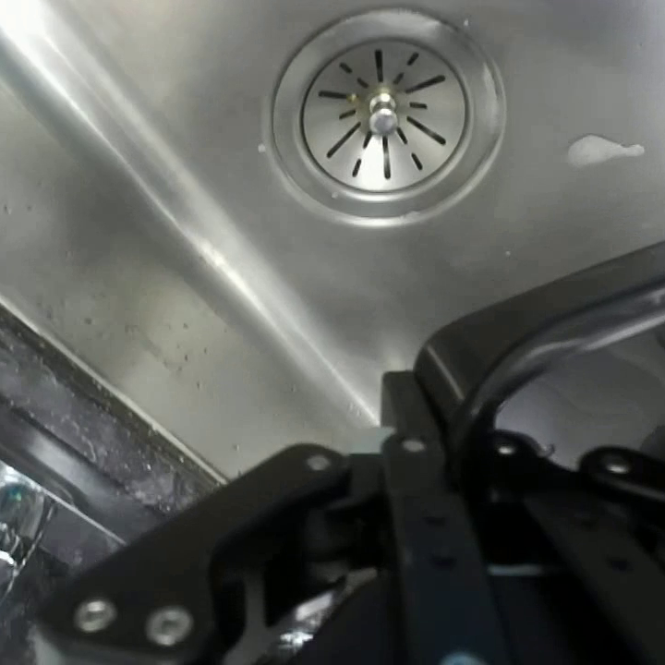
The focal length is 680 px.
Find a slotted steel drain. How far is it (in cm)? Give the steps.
Pixel: (390, 107)
Edges: (289, 175), (483, 56)
Size in the image = √((483 - 289)² + (175 - 56)²) = 228 px
True size ≈ 10.8 cm
Depth = focal length × true size / size in the image = 680 × 10.8 / 228 = 32.2 cm
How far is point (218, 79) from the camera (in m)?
0.32
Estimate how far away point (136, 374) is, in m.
0.34
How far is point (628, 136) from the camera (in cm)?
31.9
